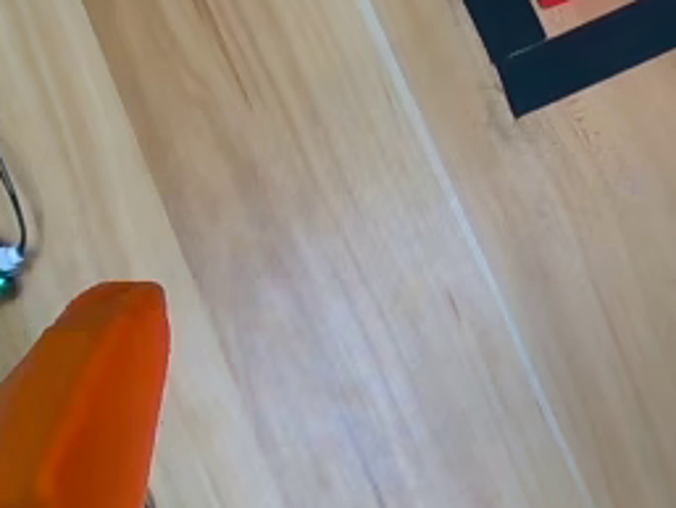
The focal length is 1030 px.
- From the camera, how far is point column 206, row 264, in centimetres?
- 35.1cm
- Is point column 164, row 1 less than 20cm from the camera?
- No
- Point column 277, row 175 is less than 17cm from camera, true?
- No
- What's the distance to point column 466, row 440 from the camera position, in centimetres?
- 32.8cm
- Find the depth of point column 182, row 101. Use centimetres.
- 35.8cm
- I'd like the distance from the camera to point column 80, row 209. Use centimetres.
- 36.2cm
